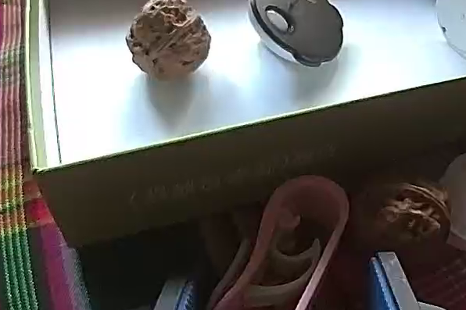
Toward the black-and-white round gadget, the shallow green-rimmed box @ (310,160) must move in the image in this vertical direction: up.
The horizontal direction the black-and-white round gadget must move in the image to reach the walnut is left.
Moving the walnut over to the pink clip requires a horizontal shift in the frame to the right.
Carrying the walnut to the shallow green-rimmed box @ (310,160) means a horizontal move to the right in the frame.
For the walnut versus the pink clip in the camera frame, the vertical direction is up.
